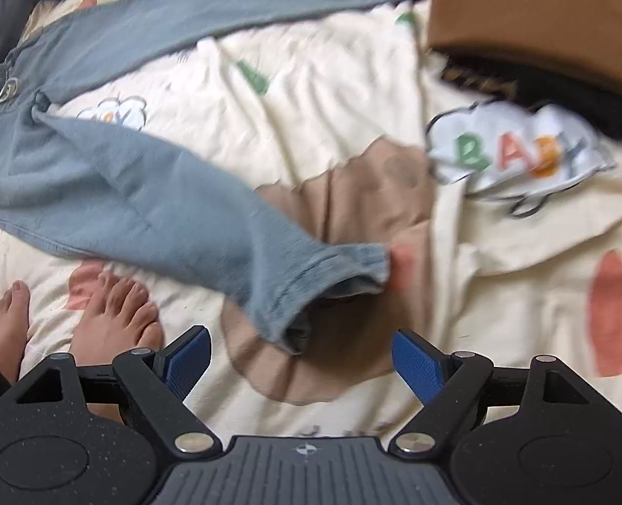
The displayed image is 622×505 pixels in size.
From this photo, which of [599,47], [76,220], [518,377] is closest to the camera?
[518,377]

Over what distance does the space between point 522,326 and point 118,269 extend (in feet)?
1.192

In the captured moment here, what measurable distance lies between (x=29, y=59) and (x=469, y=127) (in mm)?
886

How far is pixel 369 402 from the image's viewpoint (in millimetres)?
240

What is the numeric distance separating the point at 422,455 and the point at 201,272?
27.8 centimetres

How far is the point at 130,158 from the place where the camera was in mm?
366

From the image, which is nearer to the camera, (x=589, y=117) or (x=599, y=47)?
(x=599, y=47)

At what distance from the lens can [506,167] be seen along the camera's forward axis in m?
0.265

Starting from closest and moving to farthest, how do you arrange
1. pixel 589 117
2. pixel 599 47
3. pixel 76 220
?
pixel 599 47, pixel 589 117, pixel 76 220

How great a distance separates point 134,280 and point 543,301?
359mm

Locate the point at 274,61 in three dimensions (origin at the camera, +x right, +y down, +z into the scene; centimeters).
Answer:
(-4.1, -22.0, 39.8)

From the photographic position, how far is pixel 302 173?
32.1 centimetres

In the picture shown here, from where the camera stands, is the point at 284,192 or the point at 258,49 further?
the point at 258,49

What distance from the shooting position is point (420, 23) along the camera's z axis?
0.358m

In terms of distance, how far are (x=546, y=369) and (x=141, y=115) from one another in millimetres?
471

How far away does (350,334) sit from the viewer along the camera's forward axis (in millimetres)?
263

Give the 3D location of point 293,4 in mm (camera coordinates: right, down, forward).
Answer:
(-23, -337, 435)

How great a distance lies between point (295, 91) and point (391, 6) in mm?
182

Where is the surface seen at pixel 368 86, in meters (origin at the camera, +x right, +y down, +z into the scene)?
(0.055, -0.159, 0.336)

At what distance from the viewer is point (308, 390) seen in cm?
26.0

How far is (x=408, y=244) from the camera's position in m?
0.276

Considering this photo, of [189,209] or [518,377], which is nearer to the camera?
[518,377]

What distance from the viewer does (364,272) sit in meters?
0.223
